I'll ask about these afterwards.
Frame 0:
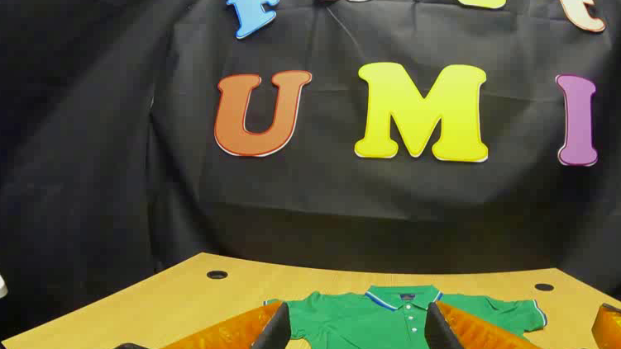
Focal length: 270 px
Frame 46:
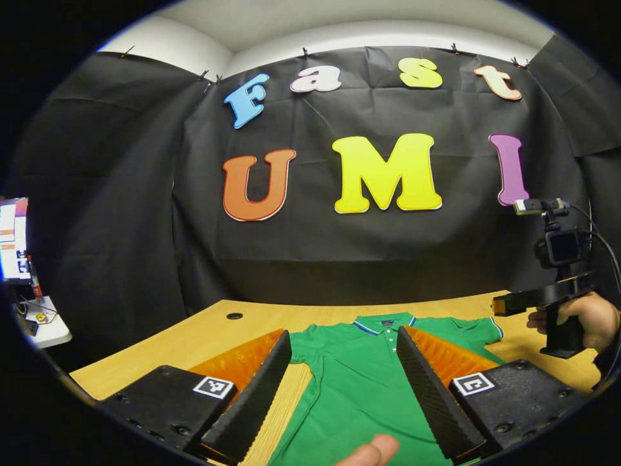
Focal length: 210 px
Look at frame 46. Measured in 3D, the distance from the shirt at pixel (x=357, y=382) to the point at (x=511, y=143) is ninety-seven centimetres.
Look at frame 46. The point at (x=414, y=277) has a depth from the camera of fifty-nine centimetres.
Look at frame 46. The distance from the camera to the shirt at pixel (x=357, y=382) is twenty-seven centimetres.
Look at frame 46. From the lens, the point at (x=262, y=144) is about seventy-seven centimetres away.
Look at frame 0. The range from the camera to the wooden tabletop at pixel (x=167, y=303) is forty-four centimetres.
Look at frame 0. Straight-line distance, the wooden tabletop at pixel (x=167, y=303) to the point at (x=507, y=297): seventy-four centimetres.
